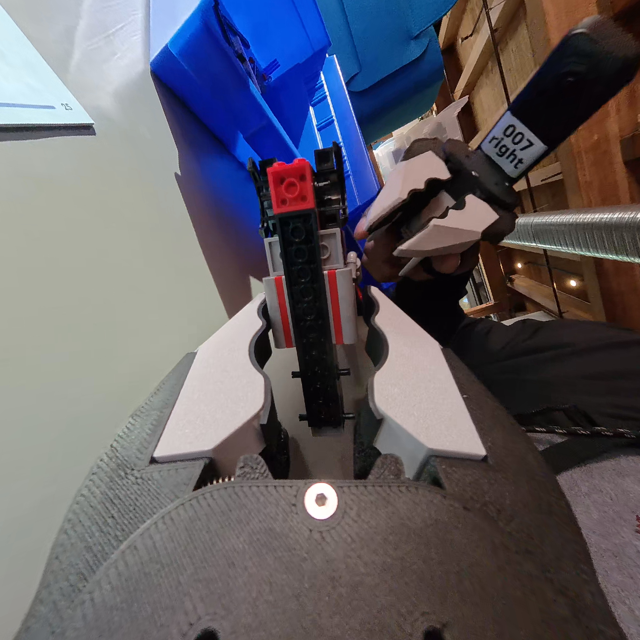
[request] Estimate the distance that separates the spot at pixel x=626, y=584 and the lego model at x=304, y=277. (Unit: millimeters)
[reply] 245 millimeters
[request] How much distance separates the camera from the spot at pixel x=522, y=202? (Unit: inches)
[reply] 187.0 inches
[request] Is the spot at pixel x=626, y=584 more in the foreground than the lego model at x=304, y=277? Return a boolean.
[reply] False
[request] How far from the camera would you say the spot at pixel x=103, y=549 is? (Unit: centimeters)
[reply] 4.8 centimeters
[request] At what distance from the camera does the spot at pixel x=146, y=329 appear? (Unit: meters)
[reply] 0.114 meters
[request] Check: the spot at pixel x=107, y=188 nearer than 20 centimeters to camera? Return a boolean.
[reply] True
